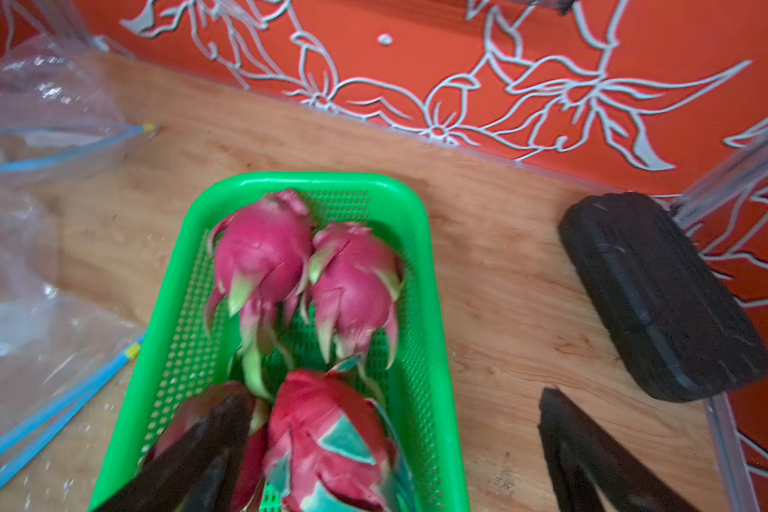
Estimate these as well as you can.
How far must I translate sideways so my jaws align with the green perforated tray at (x=297, y=178) (cm)?
left: 12.3
How far forward of the tool tip is the green perforated tray at (x=297, y=178), along the tool axis (cm)? Just the number.
30.0
